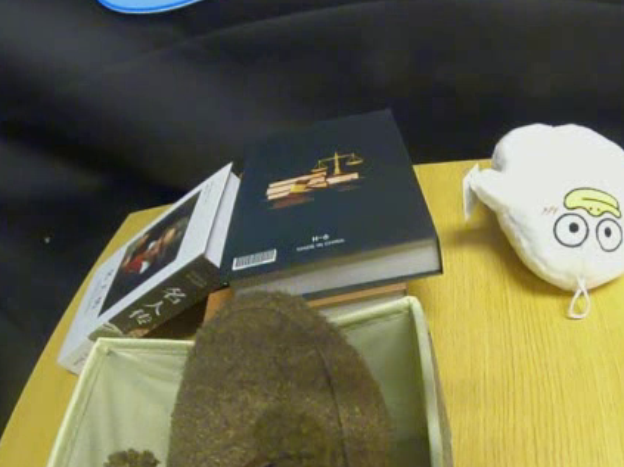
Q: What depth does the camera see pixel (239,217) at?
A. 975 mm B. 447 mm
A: B. 447 mm
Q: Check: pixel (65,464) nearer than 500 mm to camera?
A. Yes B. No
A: A. Yes
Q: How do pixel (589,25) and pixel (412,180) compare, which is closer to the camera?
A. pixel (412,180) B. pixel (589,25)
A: A. pixel (412,180)
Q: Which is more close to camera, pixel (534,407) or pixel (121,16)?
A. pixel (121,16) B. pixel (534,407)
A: B. pixel (534,407)
